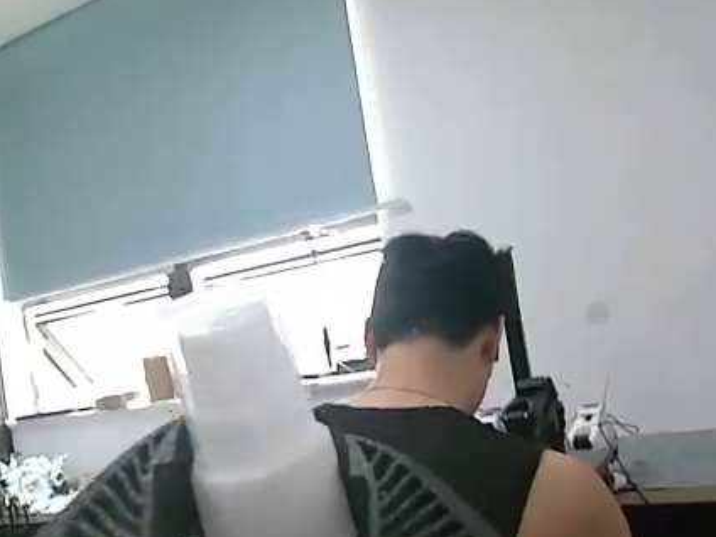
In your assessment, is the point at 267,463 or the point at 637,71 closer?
the point at 267,463

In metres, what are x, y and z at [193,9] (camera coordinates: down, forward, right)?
(-0.949, 2.853, -0.605)

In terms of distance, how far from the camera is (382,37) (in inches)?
97.20

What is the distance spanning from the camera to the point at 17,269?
338.8 cm

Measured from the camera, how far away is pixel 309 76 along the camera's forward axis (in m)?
2.62

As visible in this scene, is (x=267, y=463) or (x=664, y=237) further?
(x=664, y=237)

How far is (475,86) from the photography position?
7.647 feet

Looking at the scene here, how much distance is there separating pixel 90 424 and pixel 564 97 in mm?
2316

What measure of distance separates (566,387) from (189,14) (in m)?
1.88

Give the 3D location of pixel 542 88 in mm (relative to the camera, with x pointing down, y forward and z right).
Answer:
(-511, 2236, 527)

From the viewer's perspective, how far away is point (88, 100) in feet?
10.28

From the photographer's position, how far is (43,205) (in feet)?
10.78

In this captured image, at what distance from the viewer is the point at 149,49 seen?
2.96 meters

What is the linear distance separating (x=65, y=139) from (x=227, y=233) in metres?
0.94

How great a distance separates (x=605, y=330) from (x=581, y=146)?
52.0cm

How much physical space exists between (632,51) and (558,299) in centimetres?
69.7

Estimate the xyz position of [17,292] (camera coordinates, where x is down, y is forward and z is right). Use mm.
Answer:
(110, 3383, -1528)

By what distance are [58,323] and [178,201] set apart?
90.5cm

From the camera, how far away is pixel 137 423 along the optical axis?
3094mm

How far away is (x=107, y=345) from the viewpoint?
3187 millimetres

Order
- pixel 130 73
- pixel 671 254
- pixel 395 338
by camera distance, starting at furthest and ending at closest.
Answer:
pixel 130 73 → pixel 671 254 → pixel 395 338

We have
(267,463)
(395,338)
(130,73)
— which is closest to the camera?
(267,463)
